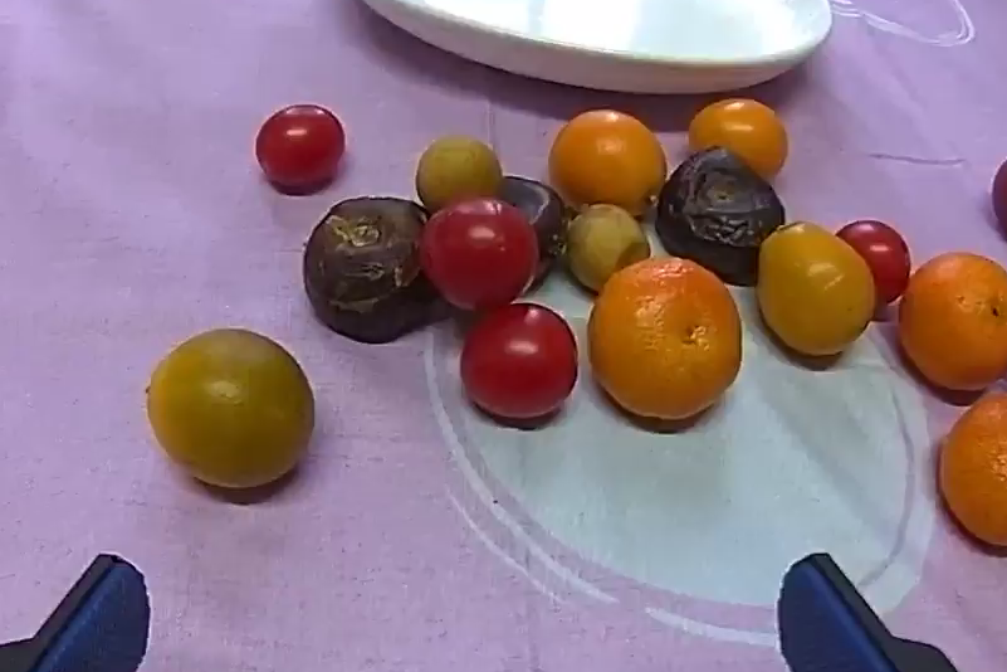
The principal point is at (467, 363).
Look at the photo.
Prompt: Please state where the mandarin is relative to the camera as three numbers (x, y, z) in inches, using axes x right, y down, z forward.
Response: (2.0, -0.1, 7.6)

